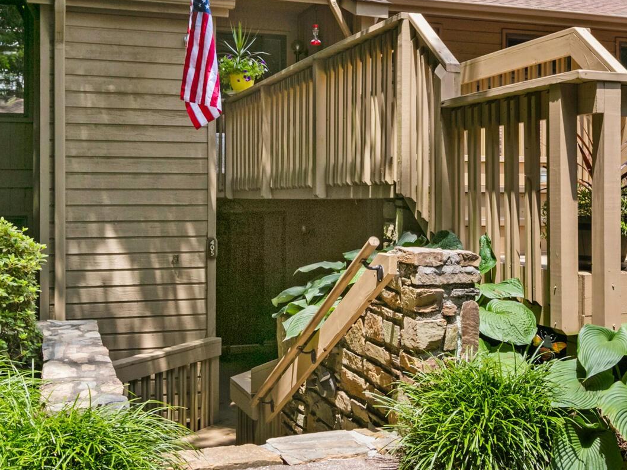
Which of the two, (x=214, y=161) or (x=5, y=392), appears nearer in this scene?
(x=5, y=392)

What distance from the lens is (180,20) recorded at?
9.24m

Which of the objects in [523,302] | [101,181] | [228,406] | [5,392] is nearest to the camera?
[5,392]

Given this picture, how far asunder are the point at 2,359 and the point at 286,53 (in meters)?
8.61

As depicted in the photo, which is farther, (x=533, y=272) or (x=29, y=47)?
(x=29, y=47)

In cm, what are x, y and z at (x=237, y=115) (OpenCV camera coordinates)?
(-93, -147, 1040)

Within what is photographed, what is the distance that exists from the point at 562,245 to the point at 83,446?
2.43 metres

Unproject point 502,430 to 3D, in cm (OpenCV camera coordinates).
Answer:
(91, 93, 413)

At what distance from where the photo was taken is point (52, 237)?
345 inches

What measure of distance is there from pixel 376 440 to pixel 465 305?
3.02 feet

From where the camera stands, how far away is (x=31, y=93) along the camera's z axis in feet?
33.1

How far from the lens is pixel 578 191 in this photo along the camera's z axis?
5359mm

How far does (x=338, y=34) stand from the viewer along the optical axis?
37.5 feet

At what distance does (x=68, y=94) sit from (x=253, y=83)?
8.16 feet

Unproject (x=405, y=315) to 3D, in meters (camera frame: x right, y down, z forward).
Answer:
(0.52, 0.45, 4.81)

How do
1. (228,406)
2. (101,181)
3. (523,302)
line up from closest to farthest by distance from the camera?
(523,302) < (101,181) < (228,406)

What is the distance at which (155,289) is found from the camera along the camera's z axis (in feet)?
30.3

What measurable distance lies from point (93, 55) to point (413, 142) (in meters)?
4.70

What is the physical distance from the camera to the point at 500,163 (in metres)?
5.74

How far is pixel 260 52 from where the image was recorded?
11522 mm

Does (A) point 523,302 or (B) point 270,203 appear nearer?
(A) point 523,302

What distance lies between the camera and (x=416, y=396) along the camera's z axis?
4.39m

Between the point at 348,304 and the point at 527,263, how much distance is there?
129 centimetres
